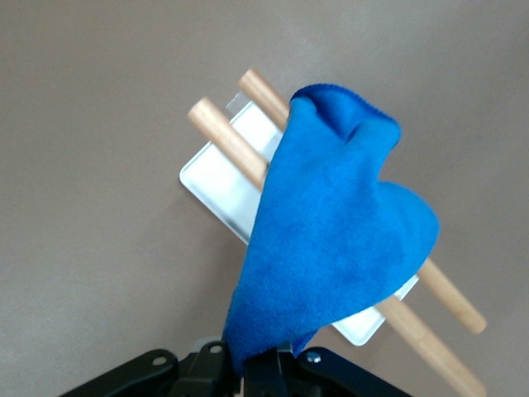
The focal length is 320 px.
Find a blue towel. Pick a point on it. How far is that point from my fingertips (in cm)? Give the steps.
Where the fingertips would meet: pixel (246, 323), depth ≈ 16.4 cm
Blue towel: pixel (340, 236), depth ≈ 13.6 cm
Forward = object depth - fingertip depth = 13.6 - 16.4 = -2.8 cm
Right of the fingertips ≈ 4.2 cm
Down from the fingertips ≈ -4.8 cm
Distance = √(forward² + right² + down²) = √((-2.8)² + 4.2² + (-4.8)²) = 7.0 cm
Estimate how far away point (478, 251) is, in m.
0.335
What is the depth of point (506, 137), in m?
0.345
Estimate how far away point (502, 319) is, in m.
0.337
